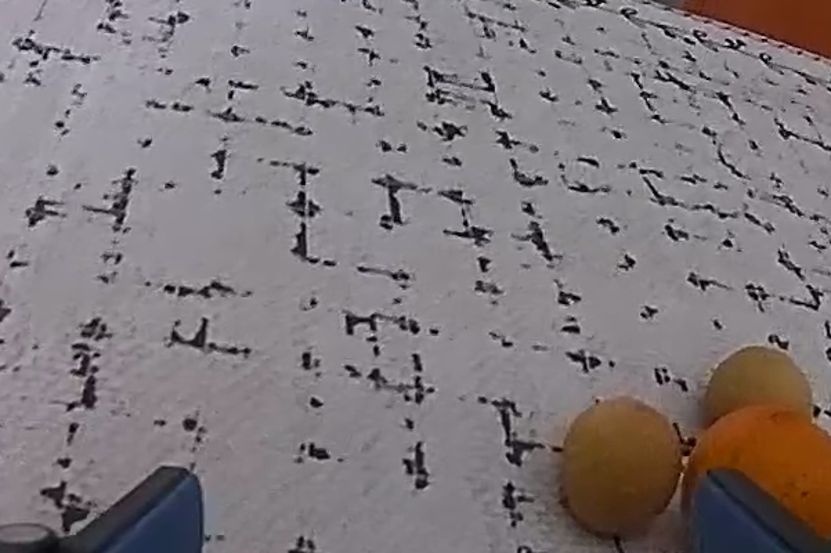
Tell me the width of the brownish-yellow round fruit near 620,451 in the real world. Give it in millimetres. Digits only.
24
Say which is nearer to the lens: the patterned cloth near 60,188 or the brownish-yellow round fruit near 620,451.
brownish-yellow round fruit
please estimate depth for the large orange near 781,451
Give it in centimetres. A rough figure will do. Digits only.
19
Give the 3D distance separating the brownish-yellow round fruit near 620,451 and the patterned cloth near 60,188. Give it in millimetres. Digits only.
143
